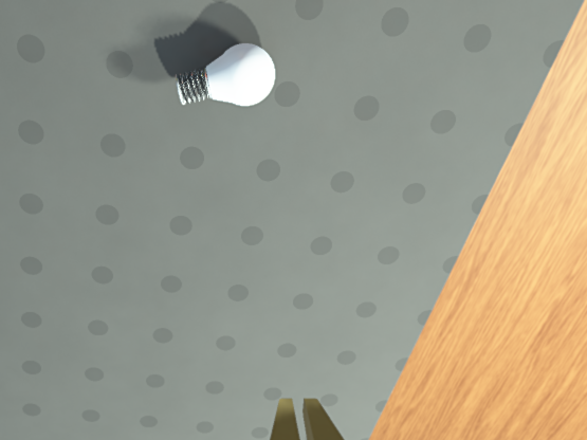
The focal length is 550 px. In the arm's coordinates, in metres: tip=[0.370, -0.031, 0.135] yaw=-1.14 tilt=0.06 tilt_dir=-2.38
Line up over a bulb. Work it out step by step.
Bulb: pixel (231, 77)
Where the gripper would land: (237, 86)
Offset right in the picture ≈ -0.003 m
Offset up in the picture ≈ 0.005 m
Picture right, in the arm's axes = (cos(yaw), sin(yaw)) = (cos(-1.14), sin(-1.14)) = (0.418, -0.909)
Picture up, in the arm's axes = (-sin(yaw), cos(yaw)) = (0.909, 0.418)
Move = offset right × picture right + offset up × picture up = -0.003 × (0.418, -0.909) + 0.005 × (0.909, 0.418) = (0.003, 0.005) m
New position = tip + move = (0.370, -0.031) + (0.003, 0.005) = (0.373, -0.026) m
Length of the move = √(0.003² + 0.005²) = 0.006 m
Already lined up (within 0.02 m)? 0.006 < 0.02, so yes
